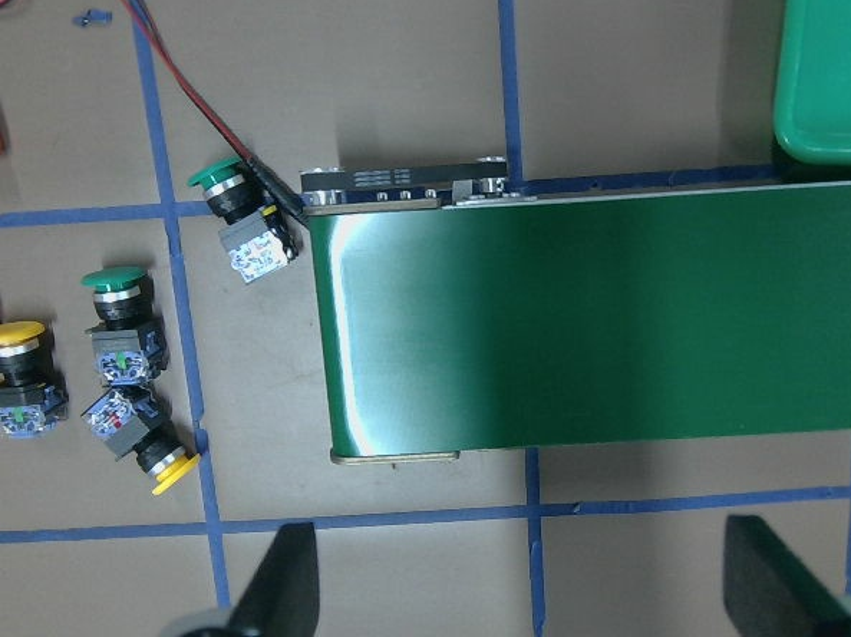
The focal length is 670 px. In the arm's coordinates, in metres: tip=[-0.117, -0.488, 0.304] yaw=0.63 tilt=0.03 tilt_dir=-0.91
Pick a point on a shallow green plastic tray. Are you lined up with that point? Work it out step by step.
Shallow green plastic tray: pixel (847, 99)
Spot straight below the gripper: (486, 332)
Offset right in the picture: about 0.243 m
Offset up in the picture: about 0.137 m
Picture right, in the arm's axes = (cos(yaw), sin(yaw)) = (cos(0.63), sin(0.63)) = (0.808, 0.589)
Picture up, in the arm's axes = (-sin(yaw), cos(yaw)) = (-0.589, 0.808)
Move = offset right * picture right + offset up * picture up = 0.243 * (0.808, 0.589) + 0.137 * (-0.589, 0.808) = (0.116, 0.254) m
Goal = tip + move = (-0.117, -0.488) + (0.116, 0.254) = (-0.001, -0.234) m
Length of the move = sqrt(0.116^2 + 0.254^2) = 0.279 m
Lined up (within 0.02 m)? 0.279 >= 0.02, so no
